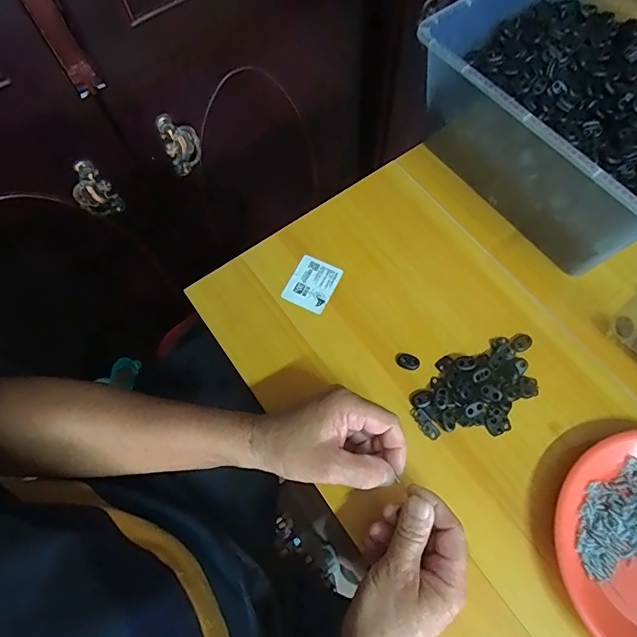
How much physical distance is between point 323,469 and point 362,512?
3.73 inches

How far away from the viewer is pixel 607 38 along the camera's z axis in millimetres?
532

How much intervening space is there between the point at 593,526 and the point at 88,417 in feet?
1.408

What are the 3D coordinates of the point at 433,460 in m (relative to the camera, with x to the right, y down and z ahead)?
(0.108, 0.133, 0.423)

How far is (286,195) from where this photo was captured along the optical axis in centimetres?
74.7

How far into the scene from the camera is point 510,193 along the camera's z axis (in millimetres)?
490

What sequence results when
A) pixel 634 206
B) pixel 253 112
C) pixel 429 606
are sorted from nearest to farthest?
pixel 429 606, pixel 634 206, pixel 253 112

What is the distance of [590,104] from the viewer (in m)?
0.496

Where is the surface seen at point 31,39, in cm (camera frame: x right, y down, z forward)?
(-23.6, -23.0, 37.1)

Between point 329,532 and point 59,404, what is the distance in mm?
662

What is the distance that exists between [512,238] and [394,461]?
0.301 meters

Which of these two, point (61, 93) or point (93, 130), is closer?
point (61, 93)

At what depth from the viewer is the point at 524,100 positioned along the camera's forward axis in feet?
1.599

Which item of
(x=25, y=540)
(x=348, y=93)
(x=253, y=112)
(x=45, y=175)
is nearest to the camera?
(x=25, y=540)

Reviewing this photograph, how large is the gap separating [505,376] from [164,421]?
315 mm

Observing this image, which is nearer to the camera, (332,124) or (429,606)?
(429,606)

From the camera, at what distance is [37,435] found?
1.106 ft

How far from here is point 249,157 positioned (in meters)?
0.644

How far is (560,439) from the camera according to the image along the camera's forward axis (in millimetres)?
422

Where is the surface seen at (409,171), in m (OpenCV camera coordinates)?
(0.109, -0.176, 0.539)

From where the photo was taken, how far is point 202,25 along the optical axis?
0.434 m

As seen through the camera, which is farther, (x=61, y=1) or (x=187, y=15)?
(x=187, y=15)

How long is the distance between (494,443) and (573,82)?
0.404 metres
